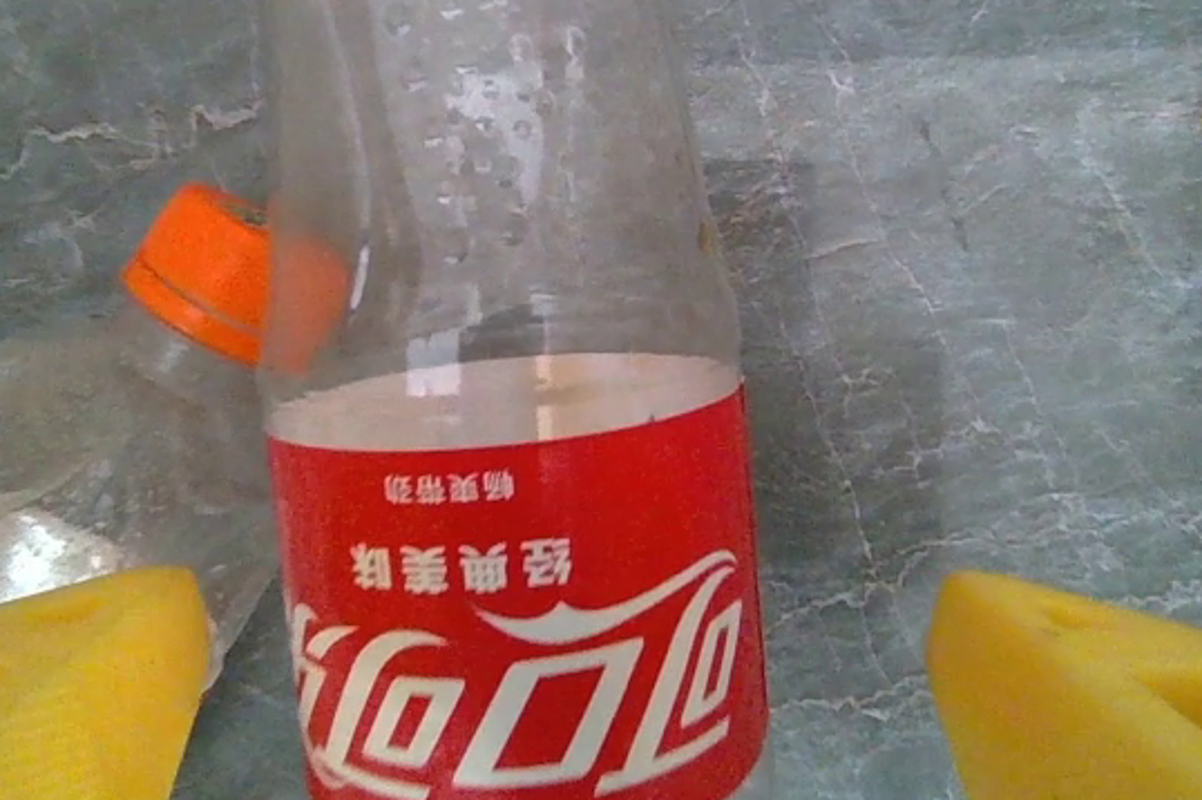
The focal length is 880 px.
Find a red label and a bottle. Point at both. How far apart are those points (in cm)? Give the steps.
Red label: at (523, 622), depth ≈ 8.8 cm
Bottle: at (508, 454), depth ≈ 8.8 cm
Difference in the image plane ≈ 1.7 cm
Depth difference = 8.8 − 8.8 = 0.0 cm
Distance = √(difference in the image plane² + depth difference²) = √(1.7² + 0.0²) = 1.7 cm
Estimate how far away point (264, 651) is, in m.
0.161
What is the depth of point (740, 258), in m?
0.141
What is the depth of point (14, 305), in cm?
16.5
